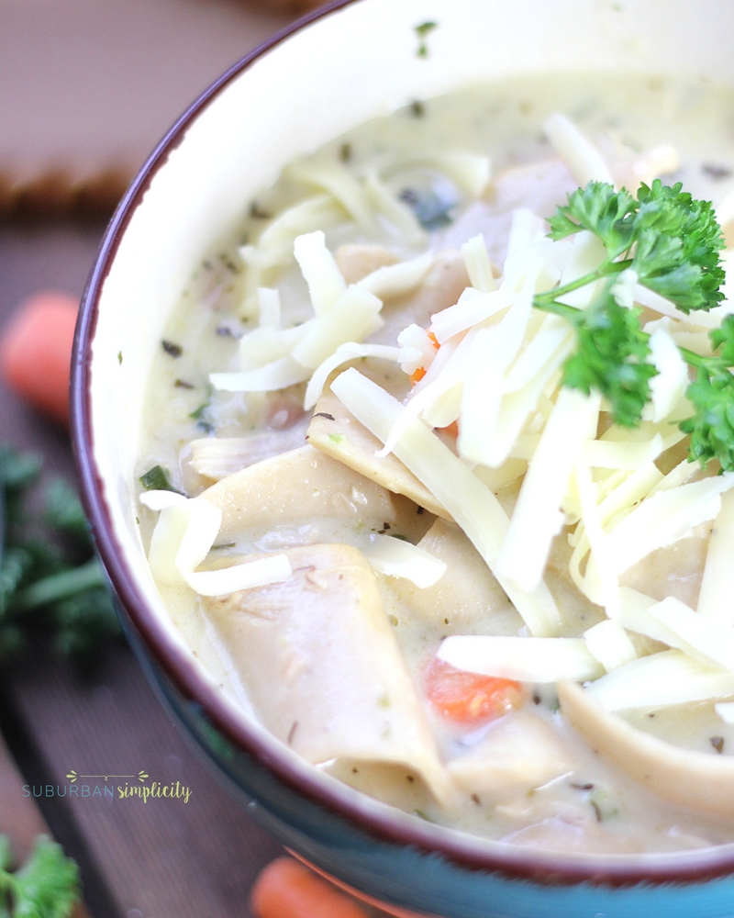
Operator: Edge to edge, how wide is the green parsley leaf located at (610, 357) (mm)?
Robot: about 14 mm
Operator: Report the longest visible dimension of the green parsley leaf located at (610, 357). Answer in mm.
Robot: about 20 mm
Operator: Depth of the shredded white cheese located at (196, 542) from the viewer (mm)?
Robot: about 246 mm
